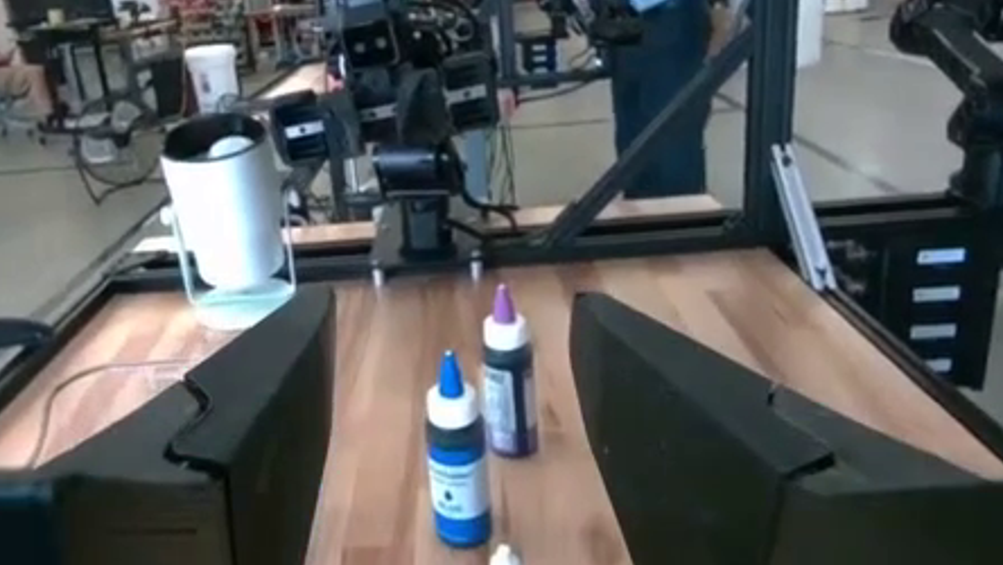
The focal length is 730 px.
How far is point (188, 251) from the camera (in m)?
0.77
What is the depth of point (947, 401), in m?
0.51
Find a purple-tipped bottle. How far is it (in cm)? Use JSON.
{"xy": [509, 383], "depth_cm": 48.7}
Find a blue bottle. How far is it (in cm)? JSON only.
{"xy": [452, 410], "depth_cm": 41.2}
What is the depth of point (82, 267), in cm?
346.3
